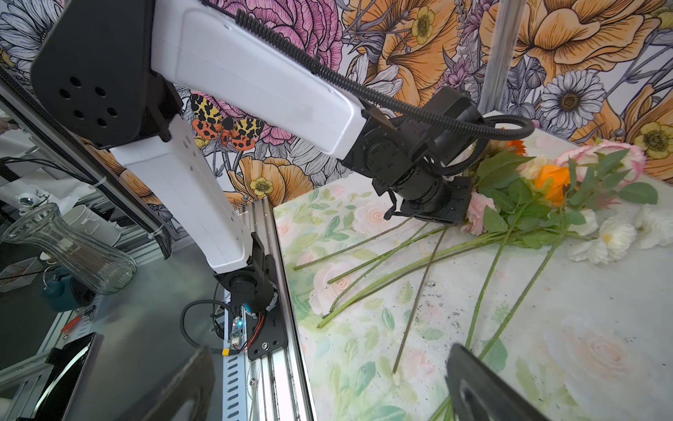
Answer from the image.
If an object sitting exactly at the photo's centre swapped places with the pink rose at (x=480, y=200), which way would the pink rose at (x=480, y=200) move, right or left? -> Left.
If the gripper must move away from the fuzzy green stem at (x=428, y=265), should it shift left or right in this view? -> Left.
